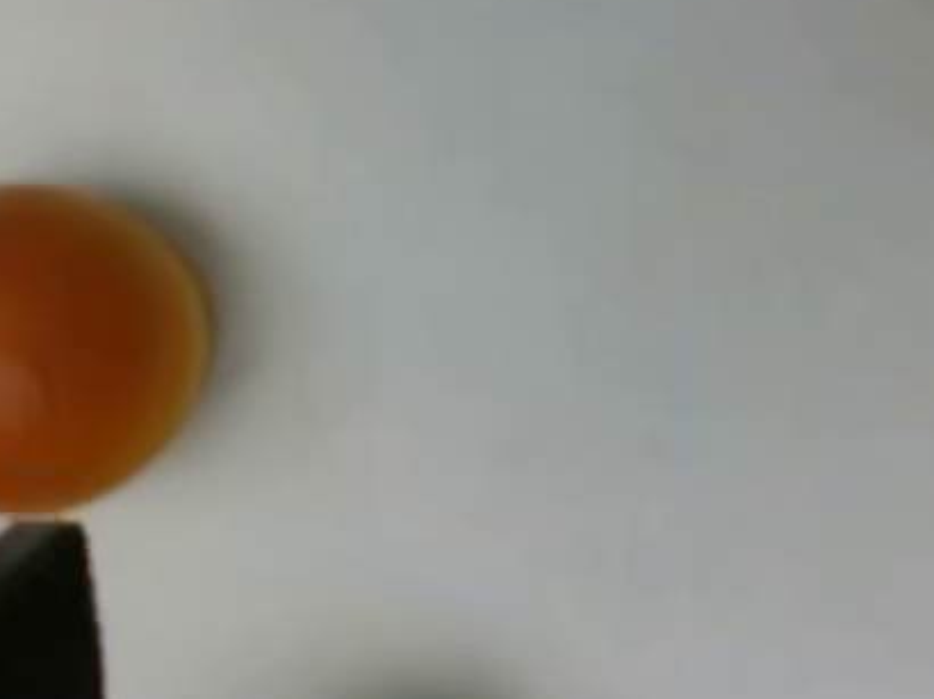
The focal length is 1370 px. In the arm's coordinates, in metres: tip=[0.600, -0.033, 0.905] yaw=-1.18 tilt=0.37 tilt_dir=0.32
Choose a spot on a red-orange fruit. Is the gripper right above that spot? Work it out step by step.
Red-orange fruit: pixel (23, 340)
Spot straight below the gripper: (528, 351)
Gap right in the picture ≈ -0.088 m
Gap up in the picture ≈ 0.009 m
Picture right, in the arm's axes = (cos(yaw), sin(yaw)) = (cos(-1.18), sin(-1.18)) = (0.381, -0.925)
Picture up, in the arm's axes = (-sin(yaw), cos(yaw)) = (0.925, 0.381)
Move = gap right × picture right + gap up × picture up = -0.088 × (0.381, -0.925) + 0.009 × (0.925, 0.381) = (-0.025, 0.085) m
New position = tip + move = (0.600, -0.033) + (-0.025, 0.085) = (0.575, 0.052) m
Length of the move = √((-0.025)² + 0.085²) = 0.089 m
Lined up (within 0.02 m)? 0.089 ≥ 0.02, so no
